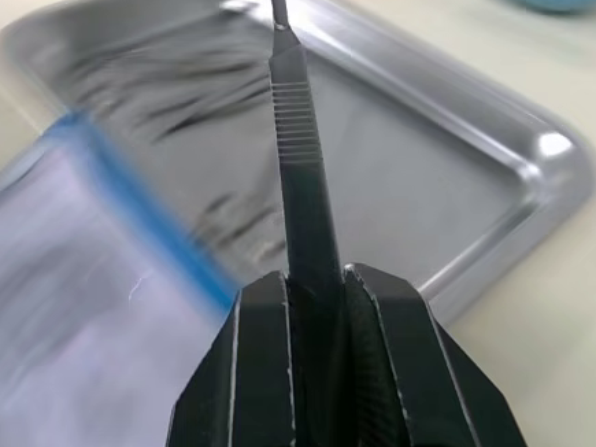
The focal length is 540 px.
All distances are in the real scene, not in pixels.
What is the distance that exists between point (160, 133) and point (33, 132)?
2.66 inches

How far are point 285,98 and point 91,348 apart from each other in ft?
0.38

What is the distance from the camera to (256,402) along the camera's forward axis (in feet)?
0.20

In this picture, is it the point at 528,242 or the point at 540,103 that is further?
the point at 540,103

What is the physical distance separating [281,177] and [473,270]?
0.16 metres

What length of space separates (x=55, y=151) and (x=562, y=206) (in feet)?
0.79

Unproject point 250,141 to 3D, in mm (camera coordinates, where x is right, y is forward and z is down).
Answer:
(-27, 296, -44)

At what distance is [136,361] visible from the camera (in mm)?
181

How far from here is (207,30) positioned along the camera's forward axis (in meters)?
0.38

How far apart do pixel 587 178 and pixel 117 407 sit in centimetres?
24.1

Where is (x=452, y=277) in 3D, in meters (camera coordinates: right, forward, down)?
(0.068, 0.241, 0.024)

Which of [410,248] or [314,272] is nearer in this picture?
[314,272]

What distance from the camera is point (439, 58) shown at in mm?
327

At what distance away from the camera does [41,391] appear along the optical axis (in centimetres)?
17.5

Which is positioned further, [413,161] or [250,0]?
[250,0]

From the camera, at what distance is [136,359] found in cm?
18.1

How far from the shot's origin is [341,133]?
31.2 centimetres

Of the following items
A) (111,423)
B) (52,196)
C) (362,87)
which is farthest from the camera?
(362,87)

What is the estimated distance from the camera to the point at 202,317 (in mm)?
193

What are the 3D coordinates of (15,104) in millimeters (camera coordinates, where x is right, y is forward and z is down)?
(-160, 297, -67)

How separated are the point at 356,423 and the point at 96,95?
0.28 m

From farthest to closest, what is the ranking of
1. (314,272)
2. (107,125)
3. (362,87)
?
(362,87), (107,125), (314,272)

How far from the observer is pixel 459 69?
32.1cm
